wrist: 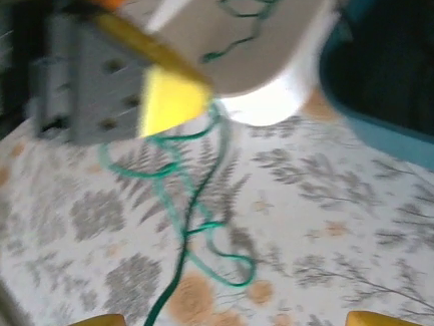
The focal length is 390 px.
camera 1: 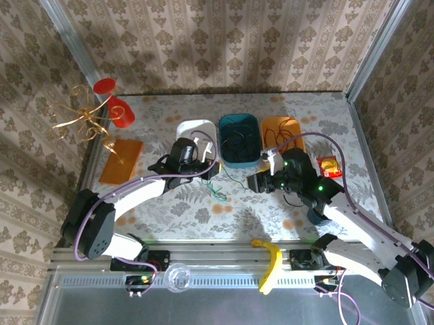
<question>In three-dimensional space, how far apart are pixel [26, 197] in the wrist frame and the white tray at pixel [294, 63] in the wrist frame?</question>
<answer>33.8 cm.</answer>
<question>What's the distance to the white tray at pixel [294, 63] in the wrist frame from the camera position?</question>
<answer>26.7 cm.</answer>
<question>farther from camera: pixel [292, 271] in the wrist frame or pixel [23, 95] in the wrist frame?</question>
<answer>Pixel [292, 271] in the wrist frame.</answer>
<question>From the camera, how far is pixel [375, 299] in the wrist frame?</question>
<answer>23.9 cm.</answer>
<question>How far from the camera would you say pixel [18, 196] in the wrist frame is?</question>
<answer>45.3 cm.</answer>
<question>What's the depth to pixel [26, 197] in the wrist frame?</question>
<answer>44.5 cm.</answer>
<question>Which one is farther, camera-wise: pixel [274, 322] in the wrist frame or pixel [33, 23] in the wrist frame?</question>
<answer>Pixel [274, 322] in the wrist frame.</answer>
